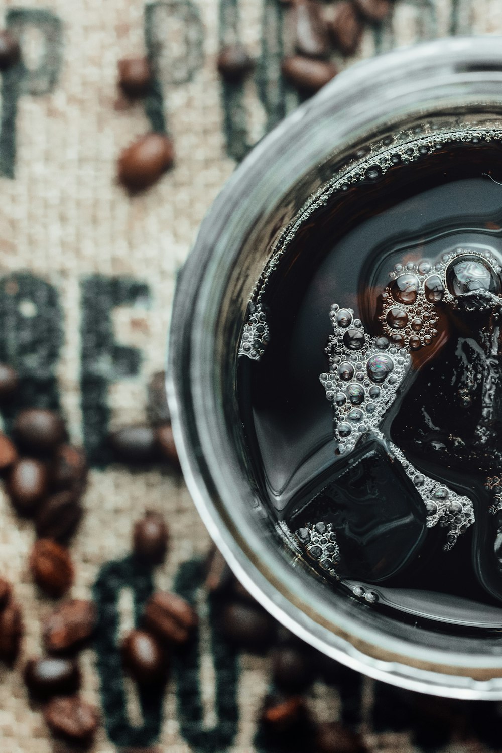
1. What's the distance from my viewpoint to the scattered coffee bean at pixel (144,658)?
21.2 centimeters
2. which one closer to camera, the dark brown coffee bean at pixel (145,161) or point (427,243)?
point (427,243)
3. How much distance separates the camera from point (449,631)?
18.0 centimeters
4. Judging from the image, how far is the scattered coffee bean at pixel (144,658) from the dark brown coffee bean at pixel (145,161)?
8.4 centimeters
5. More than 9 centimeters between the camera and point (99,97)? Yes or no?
yes
